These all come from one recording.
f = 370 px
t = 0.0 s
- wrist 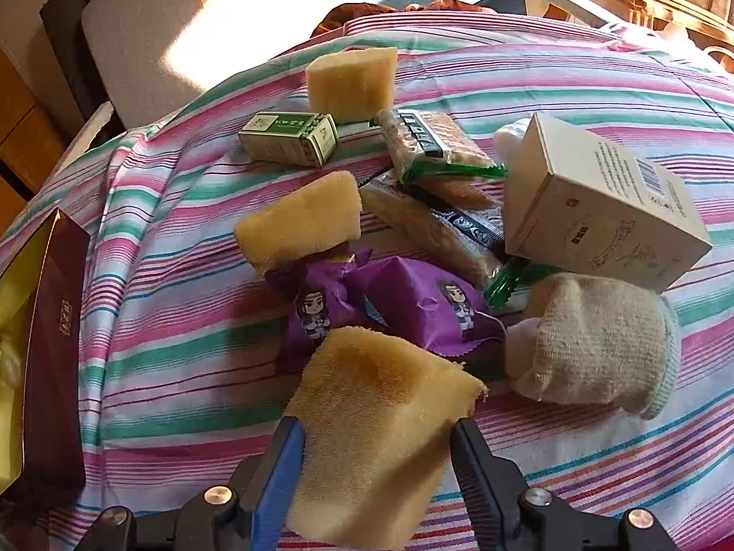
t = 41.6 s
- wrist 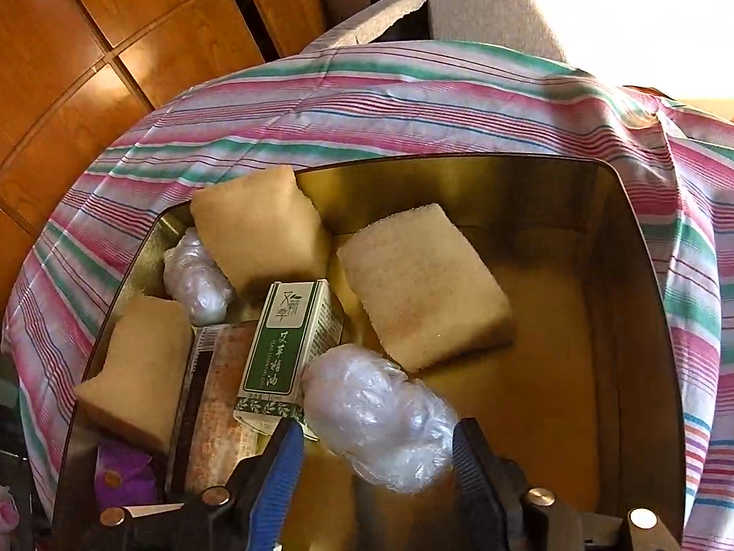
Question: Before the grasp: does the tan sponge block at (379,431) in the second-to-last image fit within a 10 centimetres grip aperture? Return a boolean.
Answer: true

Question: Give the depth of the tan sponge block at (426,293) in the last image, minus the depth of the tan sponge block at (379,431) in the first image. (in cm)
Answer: 4.2 centimetres

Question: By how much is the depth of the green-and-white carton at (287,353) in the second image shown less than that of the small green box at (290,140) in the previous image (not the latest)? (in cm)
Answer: 7.3 centimetres

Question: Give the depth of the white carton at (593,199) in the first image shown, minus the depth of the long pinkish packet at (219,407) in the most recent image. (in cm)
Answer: -4.7 centimetres

